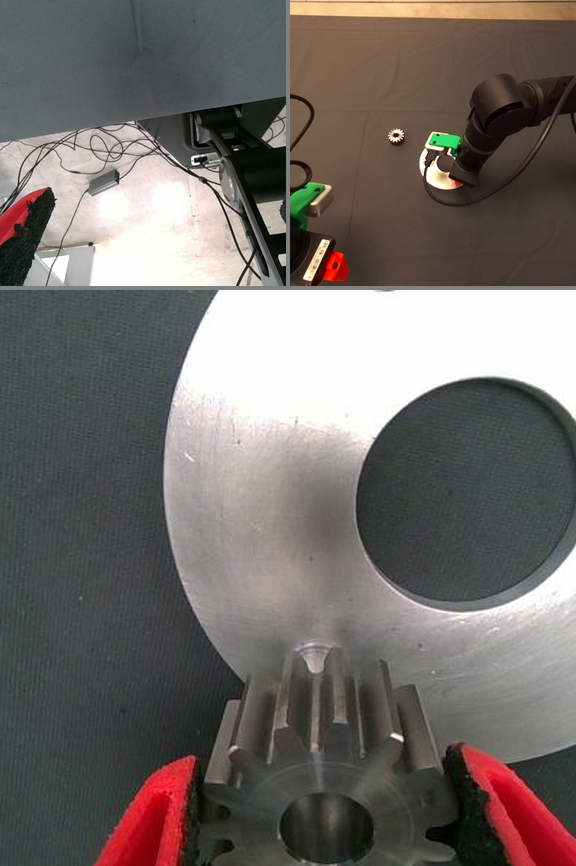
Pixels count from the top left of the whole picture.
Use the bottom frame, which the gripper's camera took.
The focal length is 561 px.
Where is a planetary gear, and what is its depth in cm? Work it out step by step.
Location: (328, 806)
Endpoints: (207, 775), (452, 793)
Span in pixels = √((452 − 207)² + (793 − 775)²) = 246 px
True span ≈ 3.8 cm
Depth = focal length × true span ÷ span in pixels = 561 × 3.8 ÷ 246 = 8.7 cm
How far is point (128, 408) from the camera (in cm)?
12.5
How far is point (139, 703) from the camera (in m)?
0.153
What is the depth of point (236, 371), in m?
0.115
